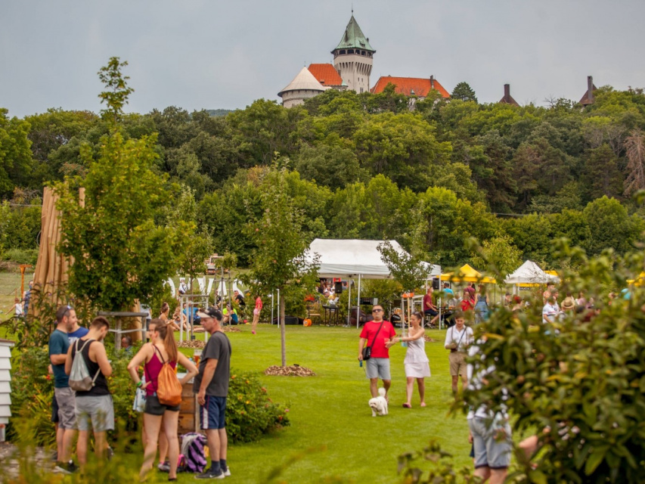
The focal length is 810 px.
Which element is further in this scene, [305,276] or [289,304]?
[289,304]

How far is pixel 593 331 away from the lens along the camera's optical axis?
3988mm

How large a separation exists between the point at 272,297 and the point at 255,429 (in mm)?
17793

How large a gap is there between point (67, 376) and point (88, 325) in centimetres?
373

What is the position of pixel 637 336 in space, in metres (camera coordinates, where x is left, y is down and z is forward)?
(-1.45, 0.44, 3.75)

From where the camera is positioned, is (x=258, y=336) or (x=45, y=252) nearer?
(x=45, y=252)

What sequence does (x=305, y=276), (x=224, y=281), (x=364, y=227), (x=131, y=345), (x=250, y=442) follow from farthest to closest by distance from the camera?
(x=364, y=227) → (x=224, y=281) → (x=305, y=276) → (x=131, y=345) → (x=250, y=442)

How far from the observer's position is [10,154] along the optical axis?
73.2m

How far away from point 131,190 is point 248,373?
3.05m

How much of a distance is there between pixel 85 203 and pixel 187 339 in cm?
1050

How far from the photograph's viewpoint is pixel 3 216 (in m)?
23.8

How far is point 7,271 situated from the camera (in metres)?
49.9

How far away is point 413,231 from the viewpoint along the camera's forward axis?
27.1 meters

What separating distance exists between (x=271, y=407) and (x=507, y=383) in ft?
22.1

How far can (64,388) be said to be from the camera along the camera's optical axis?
8.13 meters

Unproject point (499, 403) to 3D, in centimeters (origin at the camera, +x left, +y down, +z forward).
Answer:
(-89, 81, 411)

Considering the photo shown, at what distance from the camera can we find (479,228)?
3008 inches

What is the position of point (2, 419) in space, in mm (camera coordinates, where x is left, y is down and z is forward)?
(3760, 2085, 9534)

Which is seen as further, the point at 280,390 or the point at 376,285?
the point at 376,285

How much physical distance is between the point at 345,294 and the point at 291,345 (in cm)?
931

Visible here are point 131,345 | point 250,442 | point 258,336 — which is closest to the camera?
point 250,442

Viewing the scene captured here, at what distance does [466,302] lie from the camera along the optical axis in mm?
14800

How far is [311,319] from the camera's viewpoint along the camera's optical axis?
2986cm
